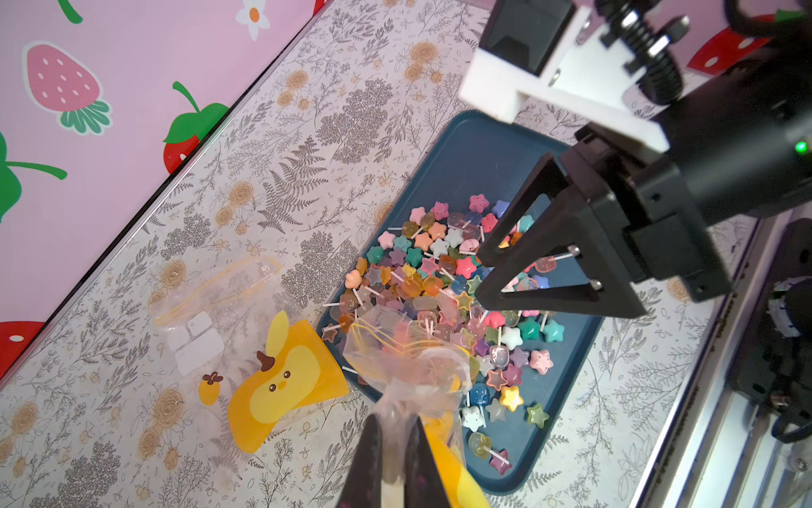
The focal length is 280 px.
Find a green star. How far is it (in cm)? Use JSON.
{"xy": [537, 417], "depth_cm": 29.1}
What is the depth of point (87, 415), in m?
0.378
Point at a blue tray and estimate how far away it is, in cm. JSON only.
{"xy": [489, 150], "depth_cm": 38.7}
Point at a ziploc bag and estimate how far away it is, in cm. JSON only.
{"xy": [258, 367], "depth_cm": 36.0}
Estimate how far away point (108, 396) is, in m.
0.380
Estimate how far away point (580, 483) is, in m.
0.277
